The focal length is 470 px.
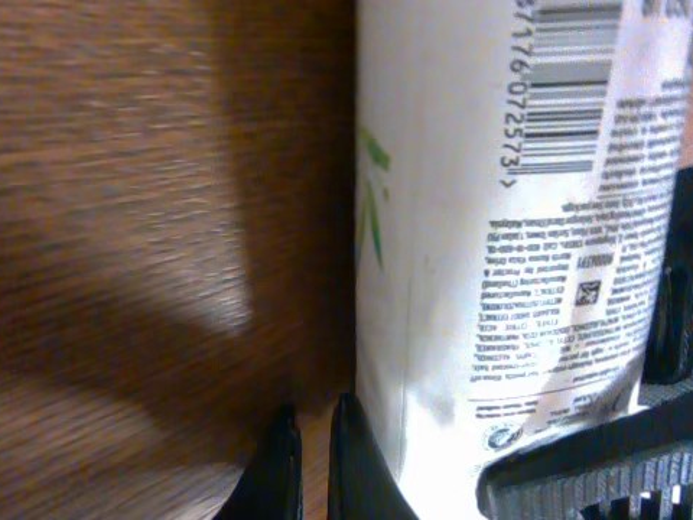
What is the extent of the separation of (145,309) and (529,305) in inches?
2.52

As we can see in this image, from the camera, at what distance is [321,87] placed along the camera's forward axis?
0.090 m

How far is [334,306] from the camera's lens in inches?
4.02

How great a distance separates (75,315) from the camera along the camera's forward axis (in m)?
0.067

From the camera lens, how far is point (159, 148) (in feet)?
0.236

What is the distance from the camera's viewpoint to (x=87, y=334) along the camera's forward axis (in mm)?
69

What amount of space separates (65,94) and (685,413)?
0.110 m

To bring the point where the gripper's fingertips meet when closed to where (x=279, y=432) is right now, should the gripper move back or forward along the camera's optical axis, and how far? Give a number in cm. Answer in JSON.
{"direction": "back", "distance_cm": 1.7}

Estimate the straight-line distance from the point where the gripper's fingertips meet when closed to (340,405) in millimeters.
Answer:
10

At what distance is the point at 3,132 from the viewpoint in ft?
0.190

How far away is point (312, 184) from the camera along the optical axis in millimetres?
93

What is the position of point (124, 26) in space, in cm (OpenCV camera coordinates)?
(-3.3, -3.4, 6.6)

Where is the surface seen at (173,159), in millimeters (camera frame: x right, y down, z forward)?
(-28, -16, 74)

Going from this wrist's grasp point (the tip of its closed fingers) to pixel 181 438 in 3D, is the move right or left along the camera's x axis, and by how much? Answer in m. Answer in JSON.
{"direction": "left", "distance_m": 0.021}

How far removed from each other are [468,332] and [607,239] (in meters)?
0.027

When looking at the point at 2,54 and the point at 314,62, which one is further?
the point at 314,62

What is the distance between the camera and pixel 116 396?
0.074m

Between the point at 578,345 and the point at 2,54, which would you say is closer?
the point at 2,54

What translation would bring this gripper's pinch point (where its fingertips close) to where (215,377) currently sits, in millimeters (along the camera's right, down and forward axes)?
(-15, -12, -9)

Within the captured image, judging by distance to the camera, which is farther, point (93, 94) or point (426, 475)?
point (426, 475)

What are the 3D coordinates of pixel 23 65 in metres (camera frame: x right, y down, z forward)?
(-0.043, -0.026, 0.058)

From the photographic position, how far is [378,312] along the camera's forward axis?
8.9 cm

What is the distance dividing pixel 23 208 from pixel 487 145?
0.067 m

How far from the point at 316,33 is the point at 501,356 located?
68 mm

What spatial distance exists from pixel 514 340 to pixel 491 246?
18mm
